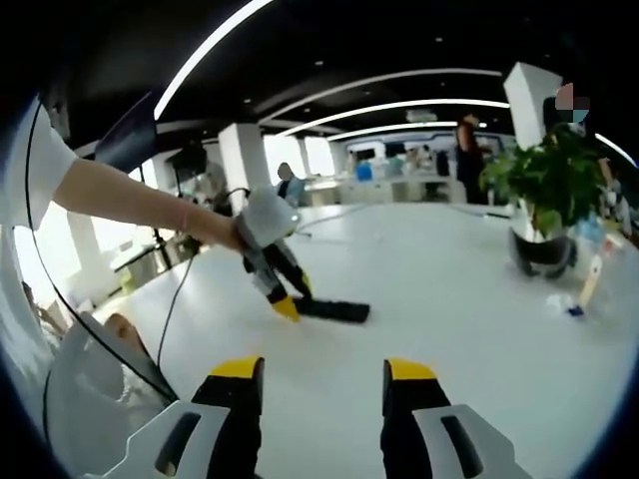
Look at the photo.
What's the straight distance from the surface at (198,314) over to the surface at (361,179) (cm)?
314.3 cm

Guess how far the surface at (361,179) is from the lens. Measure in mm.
3083 mm

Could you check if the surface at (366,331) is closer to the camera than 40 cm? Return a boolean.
true

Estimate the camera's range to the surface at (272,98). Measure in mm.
2683 mm

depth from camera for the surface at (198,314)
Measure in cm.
38.9 cm

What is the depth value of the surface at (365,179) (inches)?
120.8 in

